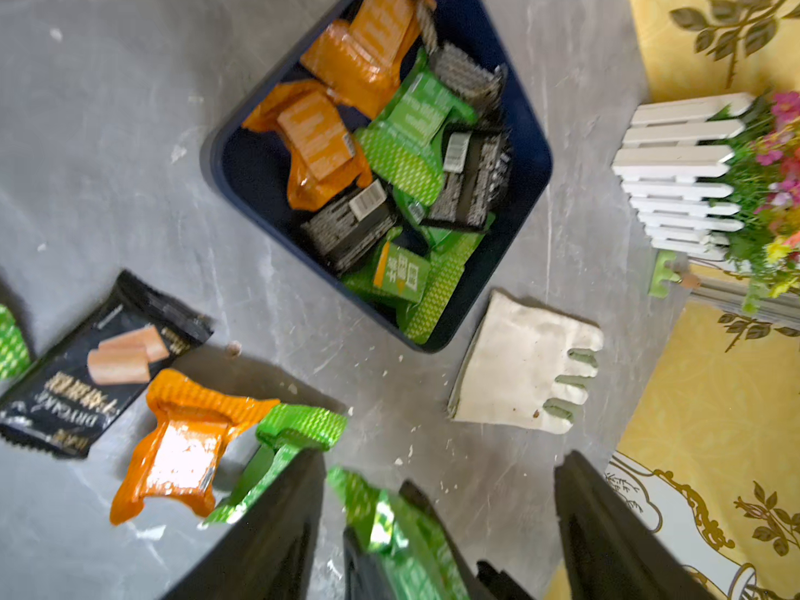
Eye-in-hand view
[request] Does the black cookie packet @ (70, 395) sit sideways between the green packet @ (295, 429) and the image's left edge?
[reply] Yes.
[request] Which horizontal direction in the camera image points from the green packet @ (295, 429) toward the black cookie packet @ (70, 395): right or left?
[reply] Left.
